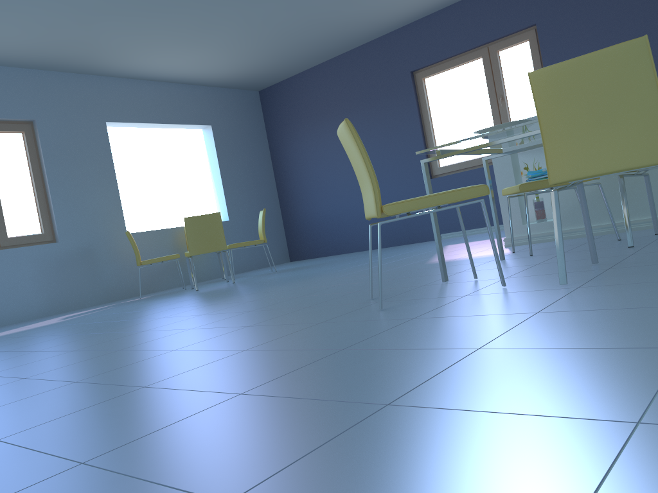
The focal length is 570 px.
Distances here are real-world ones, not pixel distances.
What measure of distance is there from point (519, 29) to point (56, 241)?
17.0 ft

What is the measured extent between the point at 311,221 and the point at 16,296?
3.76 meters

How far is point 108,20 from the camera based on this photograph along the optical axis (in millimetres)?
5019

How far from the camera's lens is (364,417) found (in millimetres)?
930

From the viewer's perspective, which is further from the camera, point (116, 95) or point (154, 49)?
point (116, 95)

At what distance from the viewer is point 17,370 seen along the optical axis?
7.33 ft

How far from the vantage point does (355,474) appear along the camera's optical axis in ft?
2.37

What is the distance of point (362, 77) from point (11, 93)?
3.84m

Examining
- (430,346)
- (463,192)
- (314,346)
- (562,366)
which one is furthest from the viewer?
(463,192)

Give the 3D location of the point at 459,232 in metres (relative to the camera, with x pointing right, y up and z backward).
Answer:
(1.47, 0.16, -6.45)

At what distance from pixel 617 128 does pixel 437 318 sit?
79 centimetres

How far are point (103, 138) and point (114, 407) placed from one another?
559 centimetres

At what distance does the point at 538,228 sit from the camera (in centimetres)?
367

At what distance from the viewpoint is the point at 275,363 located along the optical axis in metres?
1.47

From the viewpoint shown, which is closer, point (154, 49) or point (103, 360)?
point (103, 360)

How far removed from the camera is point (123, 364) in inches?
74.9

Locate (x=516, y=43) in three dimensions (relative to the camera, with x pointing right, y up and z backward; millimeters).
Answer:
(1914, 2071, -5804)

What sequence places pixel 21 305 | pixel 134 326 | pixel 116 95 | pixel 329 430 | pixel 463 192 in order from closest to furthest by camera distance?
pixel 329 430
pixel 463 192
pixel 134 326
pixel 21 305
pixel 116 95

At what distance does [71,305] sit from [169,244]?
136cm

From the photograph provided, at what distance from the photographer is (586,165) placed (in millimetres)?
1789

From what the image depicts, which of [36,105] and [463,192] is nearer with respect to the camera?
[463,192]

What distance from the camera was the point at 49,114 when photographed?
5.88 m

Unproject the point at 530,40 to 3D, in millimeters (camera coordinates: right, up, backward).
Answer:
(2020, 2072, -5715)
